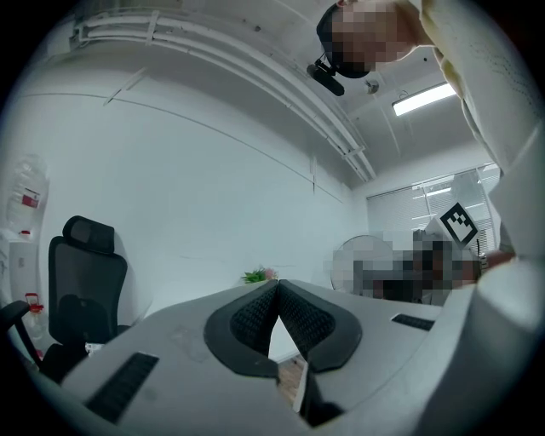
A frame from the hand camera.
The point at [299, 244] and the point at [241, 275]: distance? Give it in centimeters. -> ~67.9 cm
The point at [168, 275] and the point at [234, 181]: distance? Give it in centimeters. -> ~83.2 cm
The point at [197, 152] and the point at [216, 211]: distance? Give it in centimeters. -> ~50.5 cm
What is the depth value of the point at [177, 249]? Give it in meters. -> ~0.690 m
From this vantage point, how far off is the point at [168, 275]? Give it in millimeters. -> ~622 mm
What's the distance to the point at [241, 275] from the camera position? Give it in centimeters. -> ~90.8 cm
